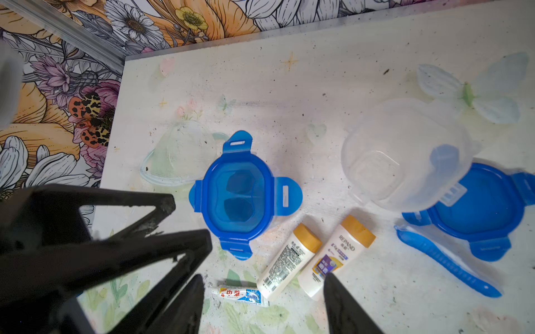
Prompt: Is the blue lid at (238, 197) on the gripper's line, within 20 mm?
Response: no

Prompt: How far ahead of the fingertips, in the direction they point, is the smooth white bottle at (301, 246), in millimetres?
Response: 143

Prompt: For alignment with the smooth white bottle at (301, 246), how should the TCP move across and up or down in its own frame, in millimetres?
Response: 57 to the right, 126 down

